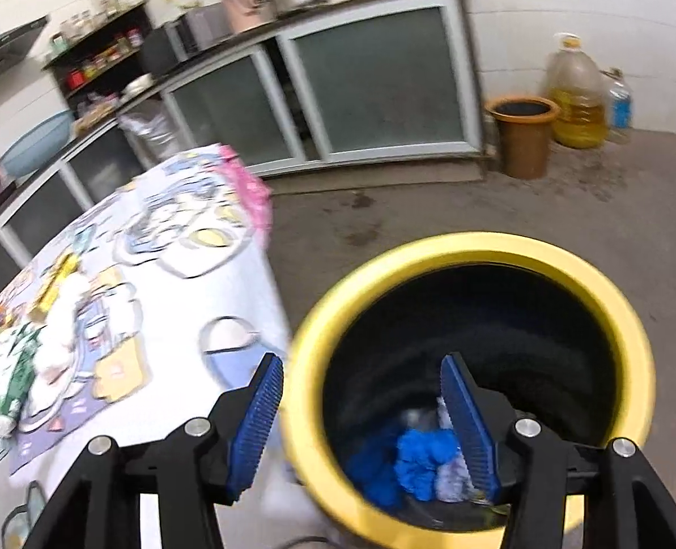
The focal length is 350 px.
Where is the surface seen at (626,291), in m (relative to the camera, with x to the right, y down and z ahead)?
(0.739, 0.047, 0.670)

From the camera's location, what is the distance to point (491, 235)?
0.976 feet

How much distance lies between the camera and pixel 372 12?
0.85 meters

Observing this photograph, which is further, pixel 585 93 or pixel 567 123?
pixel 567 123

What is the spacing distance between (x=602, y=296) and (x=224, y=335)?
304 mm

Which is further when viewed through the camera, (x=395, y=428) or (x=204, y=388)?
(x=395, y=428)

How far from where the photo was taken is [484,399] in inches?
3.41

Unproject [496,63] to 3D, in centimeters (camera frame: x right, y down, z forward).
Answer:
(70.8, -97.4, 126.2)

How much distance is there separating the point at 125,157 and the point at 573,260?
209.3 cm

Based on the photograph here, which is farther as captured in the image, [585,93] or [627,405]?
[585,93]

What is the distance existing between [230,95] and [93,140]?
876mm

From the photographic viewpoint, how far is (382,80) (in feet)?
3.40

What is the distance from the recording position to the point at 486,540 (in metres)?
0.13

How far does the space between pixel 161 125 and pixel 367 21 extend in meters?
1.19

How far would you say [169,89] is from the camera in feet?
4.33

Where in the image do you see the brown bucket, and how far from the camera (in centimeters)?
(524, 135), 99.9 centimeters

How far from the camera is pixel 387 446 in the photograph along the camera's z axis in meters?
0.40

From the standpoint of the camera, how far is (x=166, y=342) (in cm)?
26.2

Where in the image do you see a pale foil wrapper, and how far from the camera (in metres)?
[448,475], 0.354 metres
